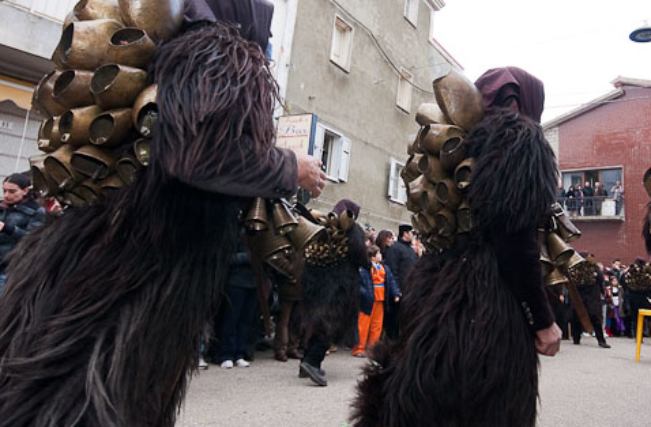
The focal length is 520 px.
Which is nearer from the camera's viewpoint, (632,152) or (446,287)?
(446,287)

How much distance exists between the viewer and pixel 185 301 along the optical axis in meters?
1.55

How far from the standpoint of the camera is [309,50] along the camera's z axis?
46.5 ft

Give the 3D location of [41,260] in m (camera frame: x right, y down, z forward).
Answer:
(-0.80, 0.13, 1.53)

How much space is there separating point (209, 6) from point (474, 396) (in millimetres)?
1682

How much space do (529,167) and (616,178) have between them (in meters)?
26.7

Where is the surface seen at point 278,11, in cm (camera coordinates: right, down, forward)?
(-119, -518, 1308)

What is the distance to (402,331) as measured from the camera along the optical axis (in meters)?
2.28

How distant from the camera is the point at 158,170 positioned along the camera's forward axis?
4.80 ft

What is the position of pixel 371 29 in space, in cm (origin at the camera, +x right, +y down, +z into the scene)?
(150, -603, 1656)

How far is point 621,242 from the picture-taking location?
78.2 feet

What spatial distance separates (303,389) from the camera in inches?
218

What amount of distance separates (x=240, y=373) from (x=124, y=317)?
202 inches

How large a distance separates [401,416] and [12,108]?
9.65m

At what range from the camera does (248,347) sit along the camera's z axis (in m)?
7.50

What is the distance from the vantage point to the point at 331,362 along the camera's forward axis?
7.58 m

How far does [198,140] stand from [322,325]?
498 centimetres

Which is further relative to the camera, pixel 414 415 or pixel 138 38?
pixel 414 415

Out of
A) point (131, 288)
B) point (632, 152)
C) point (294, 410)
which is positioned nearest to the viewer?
point (131, 288)

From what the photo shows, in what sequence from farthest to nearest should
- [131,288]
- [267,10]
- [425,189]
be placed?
[425,189]
[267,10]
[131,288]

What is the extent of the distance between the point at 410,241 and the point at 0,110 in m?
7.53

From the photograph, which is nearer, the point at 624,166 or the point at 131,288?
the point at 131,288

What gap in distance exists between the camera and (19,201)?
18.1 ft
